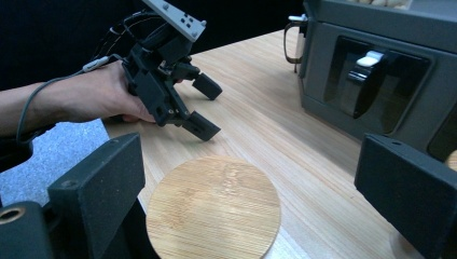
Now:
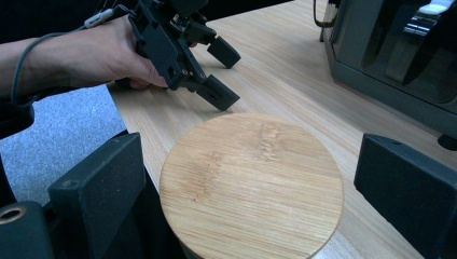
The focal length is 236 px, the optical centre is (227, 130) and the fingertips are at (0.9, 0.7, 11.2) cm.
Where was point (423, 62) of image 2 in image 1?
[369, 100]
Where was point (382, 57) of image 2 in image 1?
[338, 94]
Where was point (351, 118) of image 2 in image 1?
[318, 145]
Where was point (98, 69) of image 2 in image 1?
[95, 109]
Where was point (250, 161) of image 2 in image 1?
[214, 195]
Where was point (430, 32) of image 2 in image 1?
[367, 79]
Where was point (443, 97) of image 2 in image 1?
[386, 129]
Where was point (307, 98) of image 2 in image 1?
[281, 128]
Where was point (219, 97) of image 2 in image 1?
[202, 130]
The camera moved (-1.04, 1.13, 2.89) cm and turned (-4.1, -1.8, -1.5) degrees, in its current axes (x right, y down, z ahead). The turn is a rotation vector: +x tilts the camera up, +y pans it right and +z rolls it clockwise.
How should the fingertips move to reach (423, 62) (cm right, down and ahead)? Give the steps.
In image 1: (369, 100)
Lens distortion: small
Without the rotation = (369, 100) rotated by (4.1, 1.8, 1.5) degrees = (382, 86)
Disparity in x = 382 − 423 = -41 px
Pixels from centre = 382 − 227 = 155 px
Depth = (focal length × move right − pixels from centre × move ahead) ÷ disparity = (236 × (-1.04) − 155 × 2.89) ÷ (-41) = (-245.44 − 447.95) ÷ (-41) = -693.39 ÷ (-41) = 16.9 cm
Right of the camera = (x − centre x) × depth ÷ focal length = (423 − 227) × 16.9 ÷ 236 = 14.0 cm
Down from the camera = (y − centre y) × depth ÷ focal length = (62 − 130) × 16.9 ÷ 236 = -4.9 cm
Offset = (right, down, depth) − fingertips = (14.0, -4.9, 16.9) − (0.9, 0.7, 11.2) = (13.1, -5.6, 5.7) cm
Between the fingers? no
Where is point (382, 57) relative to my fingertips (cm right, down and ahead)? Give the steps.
In image 1: (338, 94)
Lens distortion: small
Without the rotation = (338, 94) rotated by (4.1, 1.8, 1.5) degrees = (350, 79)
Disparity in x = 350 − 382 = -32 px
Pixels from centre = 350 − 227 = 123 px
Depth = (focal length × move right − pixels from centre × move ahead) ÷ disparity = (236 × (-1.04) − 123 × 2.89) ÷ (-32) = (-245.44 − 355.47) ÷ (-32) = -600.91 ÷ (-32) = 18.8 cm
Right of the camera = (x − centre x) × depth ÷ focal length = (382 − 227) × 18.8 ÷ 236 = 12.3 cm
Down from the camera = (y − centre y) × depth ÷ focal length = (57 − 130) × 18.8 ÷ 236 = -5.8 cm
Offset = (right, down, depth) − fingertips = (12.3, -5.8, 18.8) − (0.9, 0.7, 11.2) = (11.4, -6.5, 7.6) cm
Between the fingers? no
